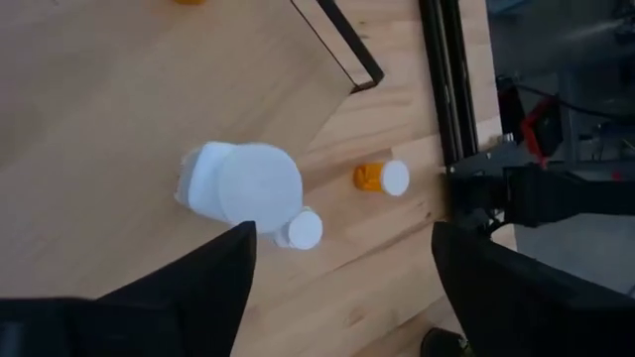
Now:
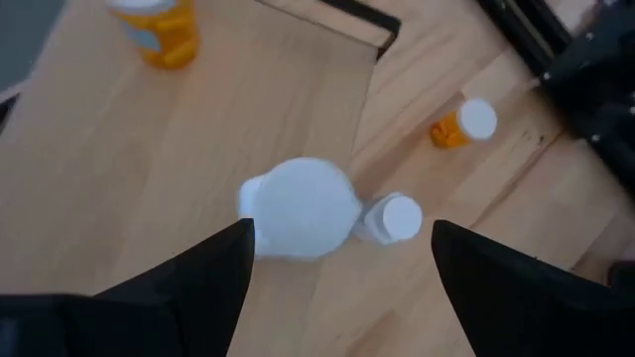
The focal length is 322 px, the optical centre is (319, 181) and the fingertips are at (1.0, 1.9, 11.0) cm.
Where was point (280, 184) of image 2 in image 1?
[250, 163]
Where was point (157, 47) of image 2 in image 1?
out of view
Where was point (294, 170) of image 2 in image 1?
[266, 154]
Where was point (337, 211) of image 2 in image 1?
[285, 205]
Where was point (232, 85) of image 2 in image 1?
[223, 48]
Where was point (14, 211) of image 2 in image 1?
out of view
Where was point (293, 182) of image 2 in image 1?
[261, 166]
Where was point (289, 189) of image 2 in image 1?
[255, 170]
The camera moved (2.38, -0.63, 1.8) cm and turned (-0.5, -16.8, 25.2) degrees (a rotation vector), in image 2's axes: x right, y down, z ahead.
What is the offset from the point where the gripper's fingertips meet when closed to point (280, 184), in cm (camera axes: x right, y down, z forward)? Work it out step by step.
Same point in image 1: (250, 163)
Lens distortion: small
With the camera's turn undone = (250, 163) rotated by (0.5, 16.8, -25.2) degrees = (341, 171)
Parallax in x = 341 - 280 = 61 px
Pixels from centre = 341 - 319 = 22 px
Depth = (focal length * move right - pixels from centre * move ahead) / parallax = (322 * 2.38 - 22 * 1.8) / 61 = (766.36 - 39.6) / 61 = 726.76 / 61 = 11.9 cm
Right of the camera = (x - centre x) * depth / focal length = (280 - 319) * 11.9 / 322 = -1.4 cm
Down from the camera = (y - centre y) * depth / focal length = (184 - 181) * 11.9 / 322 = 0.1 cm
From the fingertips = (right, down, depth) - fingertips = (-1.4, 0.1, 11.9) - (1.0, 1.9, 11.0) = (-2.4, -1.8, 0.9) cm
Would closing now pinch that exact spot? maybe
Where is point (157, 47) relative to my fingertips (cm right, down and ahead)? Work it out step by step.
Same point in image 1: out of view, so can't triangulate
Depth by eye: about 17.6 cm
Right of the camera: about -9.0 cm
Down from the camera: about -7.4 cm
From the fingertips = (right, down, depth) - fingertips = (-9.0, -7.4, 17.6) - (1.0, 1.9, 11.0) = (-10.0, -9.3, 6.6) cm
Would closing now pinch that exact spot? no
